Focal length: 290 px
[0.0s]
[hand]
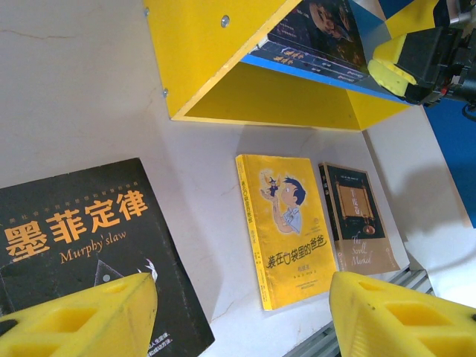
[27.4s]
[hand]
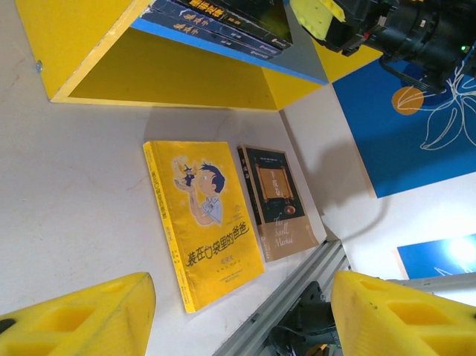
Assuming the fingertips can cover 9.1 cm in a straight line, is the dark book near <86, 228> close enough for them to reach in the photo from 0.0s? no
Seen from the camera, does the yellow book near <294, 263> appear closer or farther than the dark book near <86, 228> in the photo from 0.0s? farther
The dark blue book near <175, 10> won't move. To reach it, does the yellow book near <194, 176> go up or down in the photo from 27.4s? up
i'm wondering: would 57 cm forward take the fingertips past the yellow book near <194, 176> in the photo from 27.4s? yes
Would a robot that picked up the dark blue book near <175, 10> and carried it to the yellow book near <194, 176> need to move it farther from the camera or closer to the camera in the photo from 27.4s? farther
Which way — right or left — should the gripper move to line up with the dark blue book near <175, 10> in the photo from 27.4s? left
